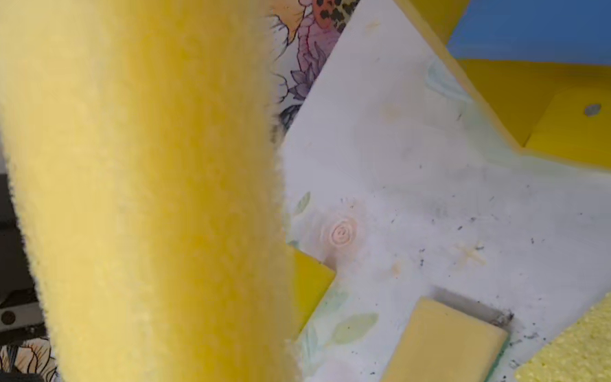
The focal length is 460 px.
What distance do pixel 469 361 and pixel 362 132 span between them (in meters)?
0.277

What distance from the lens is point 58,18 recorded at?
0.061 meters

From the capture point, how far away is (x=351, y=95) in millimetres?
599

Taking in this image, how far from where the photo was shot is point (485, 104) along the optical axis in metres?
0.386

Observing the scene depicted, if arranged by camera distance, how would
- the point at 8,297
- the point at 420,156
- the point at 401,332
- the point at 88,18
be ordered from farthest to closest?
the point at 420,156, the point at 401,332, the point at 8,297, the point at 88,18

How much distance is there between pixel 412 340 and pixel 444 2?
0.230 m

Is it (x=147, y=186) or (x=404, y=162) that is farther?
(x=404, y=162)

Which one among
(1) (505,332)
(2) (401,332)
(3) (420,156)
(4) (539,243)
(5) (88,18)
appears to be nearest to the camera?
(5) (88,18)

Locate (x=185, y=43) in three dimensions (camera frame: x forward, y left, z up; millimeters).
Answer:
(64, 17, 18)

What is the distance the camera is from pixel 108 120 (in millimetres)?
61

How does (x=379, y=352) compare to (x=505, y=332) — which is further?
(x=379, y=352)

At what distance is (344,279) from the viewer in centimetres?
49.0

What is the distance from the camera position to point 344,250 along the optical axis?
506 mm

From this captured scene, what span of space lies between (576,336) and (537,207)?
0.105 meters

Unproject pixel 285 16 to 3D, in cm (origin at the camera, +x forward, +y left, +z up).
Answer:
(66.7, 3.5, 21.2)

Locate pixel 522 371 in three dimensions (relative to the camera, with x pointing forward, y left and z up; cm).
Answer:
(34.1, -14.6, -11.9)

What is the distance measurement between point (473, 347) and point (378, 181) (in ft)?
0.656

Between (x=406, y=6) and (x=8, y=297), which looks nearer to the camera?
(x=8, y=297)

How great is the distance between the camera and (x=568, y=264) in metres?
0.372

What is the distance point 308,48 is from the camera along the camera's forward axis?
700mm

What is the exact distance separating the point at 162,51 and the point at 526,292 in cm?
37.6

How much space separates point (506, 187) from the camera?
1.405ft

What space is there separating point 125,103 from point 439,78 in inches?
19.52
